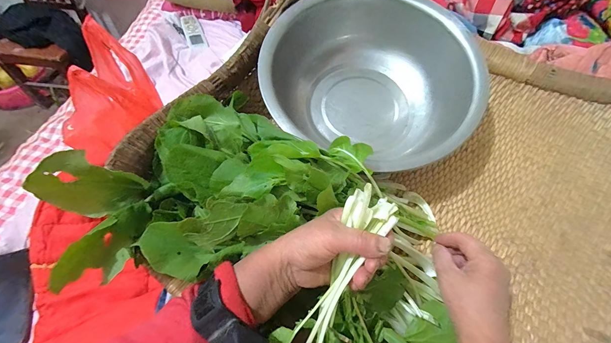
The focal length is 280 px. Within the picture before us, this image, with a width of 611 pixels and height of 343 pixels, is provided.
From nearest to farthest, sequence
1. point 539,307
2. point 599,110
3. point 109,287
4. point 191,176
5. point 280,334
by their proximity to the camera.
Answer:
point 280,334, point 191,176, point 539,307, point 109,287, point 599,110

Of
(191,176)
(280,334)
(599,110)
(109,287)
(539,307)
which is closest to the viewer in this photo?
(280,334)

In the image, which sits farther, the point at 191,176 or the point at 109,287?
the point at 109,287

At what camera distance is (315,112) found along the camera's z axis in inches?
19.91

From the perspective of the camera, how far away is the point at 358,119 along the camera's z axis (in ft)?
1.670

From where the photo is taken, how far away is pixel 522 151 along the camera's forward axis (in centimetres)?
45.9

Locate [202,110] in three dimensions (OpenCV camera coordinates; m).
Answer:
(-0.137, -0.081, 0.374)

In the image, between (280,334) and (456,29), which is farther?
(456,29)

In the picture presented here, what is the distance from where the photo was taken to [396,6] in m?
0.462

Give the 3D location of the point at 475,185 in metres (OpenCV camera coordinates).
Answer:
(0.274, 0.023, 0.444)

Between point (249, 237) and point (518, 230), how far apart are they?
0.387 metres

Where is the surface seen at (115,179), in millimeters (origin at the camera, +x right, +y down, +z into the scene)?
(-204, 9, 302)

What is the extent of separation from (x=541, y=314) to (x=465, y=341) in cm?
17.5

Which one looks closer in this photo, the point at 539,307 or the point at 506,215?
the point at 539,307

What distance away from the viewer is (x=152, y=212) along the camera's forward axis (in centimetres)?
31.8

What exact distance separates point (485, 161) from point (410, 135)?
0.427 feet

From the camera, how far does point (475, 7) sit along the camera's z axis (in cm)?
70.2

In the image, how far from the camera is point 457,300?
0.266 metres

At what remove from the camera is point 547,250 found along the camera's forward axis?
1.242 feet

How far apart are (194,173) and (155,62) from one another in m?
0.611

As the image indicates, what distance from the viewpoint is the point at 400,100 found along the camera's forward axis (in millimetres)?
512

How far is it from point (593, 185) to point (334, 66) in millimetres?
447

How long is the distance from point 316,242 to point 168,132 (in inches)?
8.11
